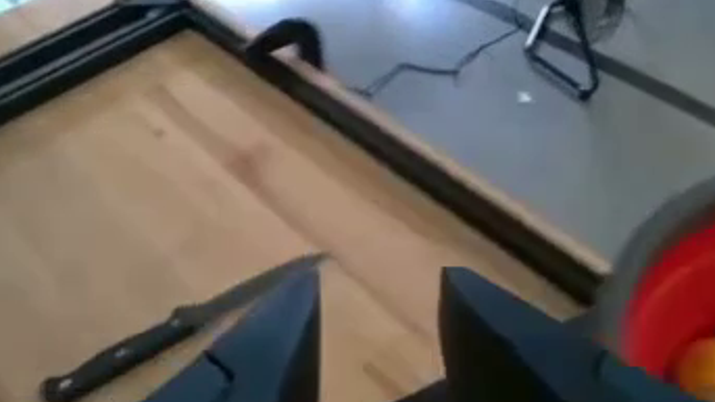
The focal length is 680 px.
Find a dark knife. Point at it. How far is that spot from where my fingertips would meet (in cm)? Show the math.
Where the fingertips would meet: at (391, 290), depth ≈ 10.9 cm
Dark knife: at (176, 330), depth ≈ 45.7 cm
Forward = object depth − fingertip depth = 45.7 − 10.9 = 34.8 cm
Right of the fingertips ≈ -11.2 cm
Down from the fingertips ≈ 8.6 cm
Straight-line distance = √(forward² + right² + down²) = √(34.8² + (-11.2)² + 8.6²) = 37.6 cm
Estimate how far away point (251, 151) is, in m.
0.59
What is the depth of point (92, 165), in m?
0.58
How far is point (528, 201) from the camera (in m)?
1.69
